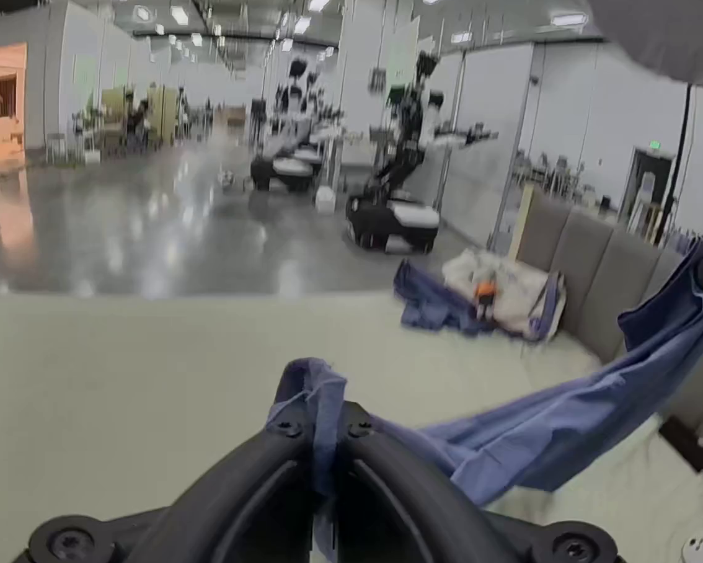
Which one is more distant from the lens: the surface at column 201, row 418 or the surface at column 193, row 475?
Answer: The surface at column 201, row 418.
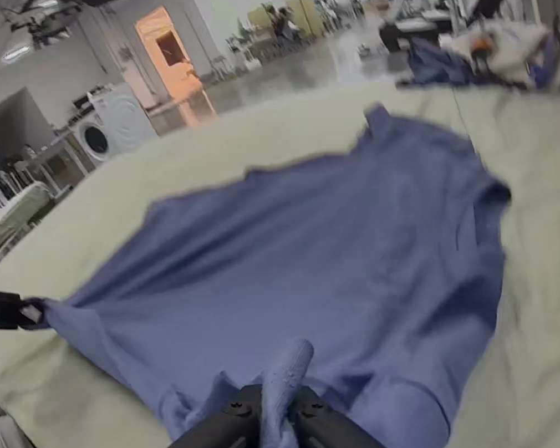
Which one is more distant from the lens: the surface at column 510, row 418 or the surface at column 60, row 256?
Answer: The surface at column 60, row 256.
